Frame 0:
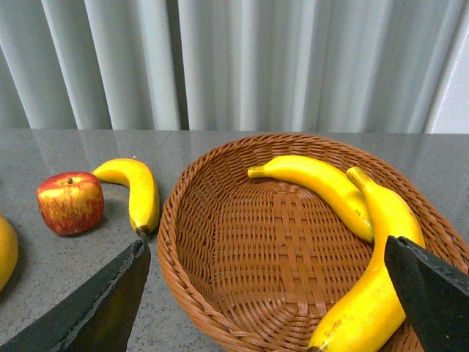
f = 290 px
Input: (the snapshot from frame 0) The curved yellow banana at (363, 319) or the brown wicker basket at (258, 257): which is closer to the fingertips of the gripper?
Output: The curved yellow banana
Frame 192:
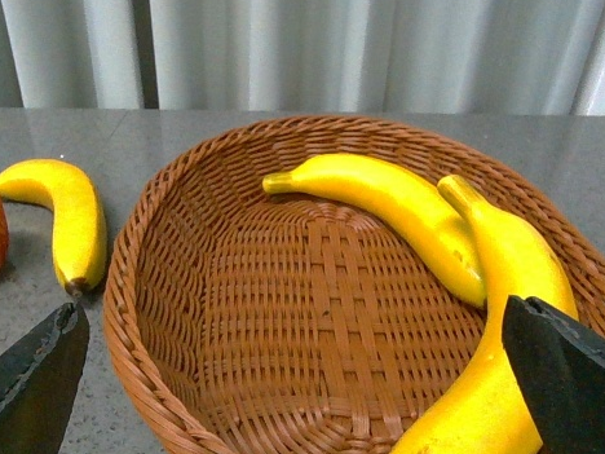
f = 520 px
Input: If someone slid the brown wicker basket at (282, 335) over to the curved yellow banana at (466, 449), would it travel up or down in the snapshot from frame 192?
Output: Down
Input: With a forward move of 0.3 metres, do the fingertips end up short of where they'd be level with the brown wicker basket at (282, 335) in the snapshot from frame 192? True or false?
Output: False
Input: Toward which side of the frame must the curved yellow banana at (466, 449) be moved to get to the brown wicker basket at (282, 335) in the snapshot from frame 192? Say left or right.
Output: Left
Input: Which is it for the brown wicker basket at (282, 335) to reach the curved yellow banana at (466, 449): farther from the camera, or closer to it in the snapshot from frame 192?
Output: Closer
